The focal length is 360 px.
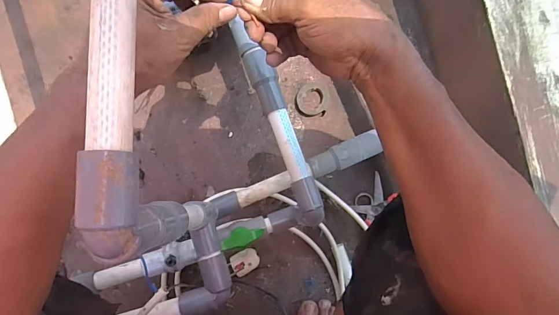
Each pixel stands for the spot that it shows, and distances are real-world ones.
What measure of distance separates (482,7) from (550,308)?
41.8 cm

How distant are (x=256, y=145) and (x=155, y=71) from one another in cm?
36.7

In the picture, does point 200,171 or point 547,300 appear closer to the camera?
point 547,300

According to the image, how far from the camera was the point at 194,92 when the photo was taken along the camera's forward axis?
65.9cm

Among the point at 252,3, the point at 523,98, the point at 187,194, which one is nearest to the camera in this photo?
the point at 252,3

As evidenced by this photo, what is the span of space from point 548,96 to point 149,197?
633 millimetres

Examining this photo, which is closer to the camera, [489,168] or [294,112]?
[489,168]

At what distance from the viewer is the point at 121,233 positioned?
0.584ft

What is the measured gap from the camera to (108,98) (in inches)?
7.02

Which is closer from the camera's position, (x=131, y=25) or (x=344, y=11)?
(x=131, y=25)

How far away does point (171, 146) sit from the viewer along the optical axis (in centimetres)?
64.9

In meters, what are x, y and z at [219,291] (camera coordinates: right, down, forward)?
(-0.074, 0.165, 0.447)

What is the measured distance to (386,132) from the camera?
1.041 feet

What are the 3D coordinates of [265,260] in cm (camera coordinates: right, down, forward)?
(-2.4, 18.0, 63.4)

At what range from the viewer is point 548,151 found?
0.483 m

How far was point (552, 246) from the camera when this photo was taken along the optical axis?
0.803 ft

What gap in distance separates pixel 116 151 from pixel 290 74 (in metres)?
0.516

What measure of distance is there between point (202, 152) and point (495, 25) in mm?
489

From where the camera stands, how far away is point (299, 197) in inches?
19.13

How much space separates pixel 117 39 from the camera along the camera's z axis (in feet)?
0.597

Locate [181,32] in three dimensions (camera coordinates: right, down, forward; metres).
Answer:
(-0.080, -0.102, 0.294)

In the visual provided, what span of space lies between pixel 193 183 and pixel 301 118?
0.226m

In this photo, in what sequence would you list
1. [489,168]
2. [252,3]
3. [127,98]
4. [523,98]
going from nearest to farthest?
1. [127,98]
2. [489,168]
3. [252,3]
4. [523,98]
